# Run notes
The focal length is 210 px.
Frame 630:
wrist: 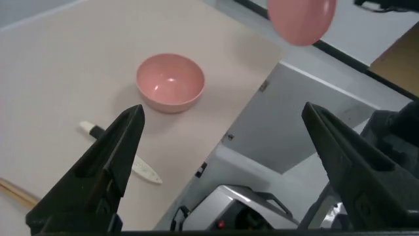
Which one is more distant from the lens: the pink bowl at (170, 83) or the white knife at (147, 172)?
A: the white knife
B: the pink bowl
B: the pink bowl
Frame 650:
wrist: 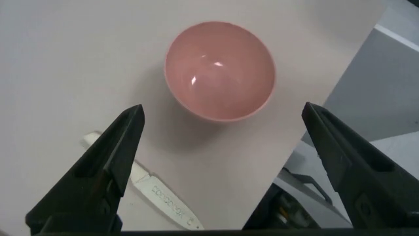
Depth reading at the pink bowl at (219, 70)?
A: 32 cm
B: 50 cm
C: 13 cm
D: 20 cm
A: 32 cm
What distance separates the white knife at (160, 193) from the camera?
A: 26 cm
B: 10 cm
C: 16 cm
A: 26 cm
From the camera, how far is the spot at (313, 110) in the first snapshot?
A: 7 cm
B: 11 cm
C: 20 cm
B: 11 cm
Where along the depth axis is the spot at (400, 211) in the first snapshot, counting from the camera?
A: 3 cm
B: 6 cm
B: 6 cm
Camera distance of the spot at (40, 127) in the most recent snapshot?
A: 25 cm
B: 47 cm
A: 25 cm
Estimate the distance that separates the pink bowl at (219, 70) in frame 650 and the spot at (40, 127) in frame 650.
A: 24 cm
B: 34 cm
A: 24 cm
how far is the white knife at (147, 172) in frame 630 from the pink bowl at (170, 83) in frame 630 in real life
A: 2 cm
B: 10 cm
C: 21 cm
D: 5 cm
C: 21 cm
